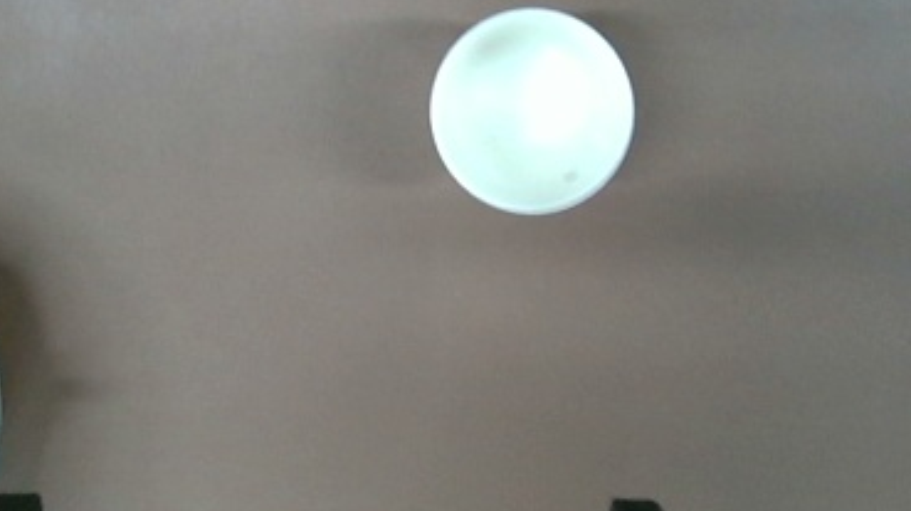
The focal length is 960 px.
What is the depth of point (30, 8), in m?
0.445
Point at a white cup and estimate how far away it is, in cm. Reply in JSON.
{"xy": [534, 104], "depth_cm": 38.4}
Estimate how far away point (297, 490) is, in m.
0.489
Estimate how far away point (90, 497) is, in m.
0.495
